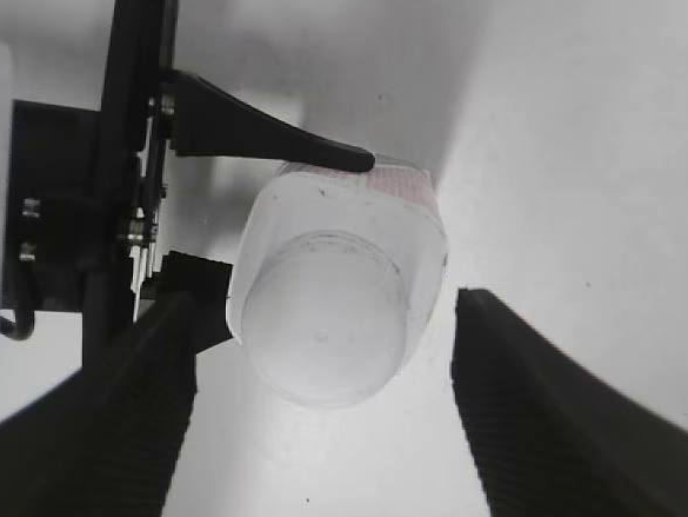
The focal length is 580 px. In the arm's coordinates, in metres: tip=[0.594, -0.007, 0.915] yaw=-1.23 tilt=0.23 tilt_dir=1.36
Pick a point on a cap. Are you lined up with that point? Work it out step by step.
Cap: pixel (322, 331)
Going straight down, the gripper lands at: (333, 311)
Offset right in the picture ≈ -0.003 m
Offset up in the picture ≈ -0.004 m
Picture right, in the arm's axes = (cos(yaw), sin(yaw)) = (cos(-1.23), sin(-1.23)) = (0.334, -0.942)
Picture up, in the arm's axes = (-sin(yaw), cos(yaw)) = (0.942, 0.334)
Move = offset right × picture right + offset up × picture up = -0.003 × (0.334, -0.942) + (-0.004) × (0.942, 0.334) = (-0.005, 0.001) m
Goal = tip + move = (0.594, -0.007) + (-0.005, 0.001) = (0.589, -0.006) m
Distance to move = √((-0.005)² + 0.001²) = 0.005 m
Lined up (within 0.02 m)? 0.005 < 0.02, so yes
